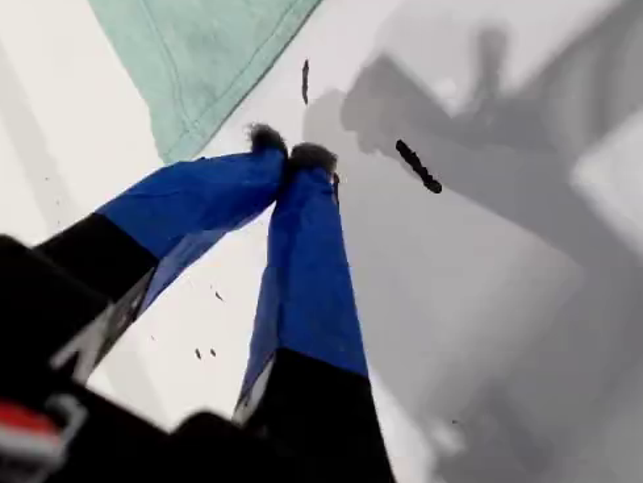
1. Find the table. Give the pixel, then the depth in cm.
(x=495, y=303), 17.7 centimeters
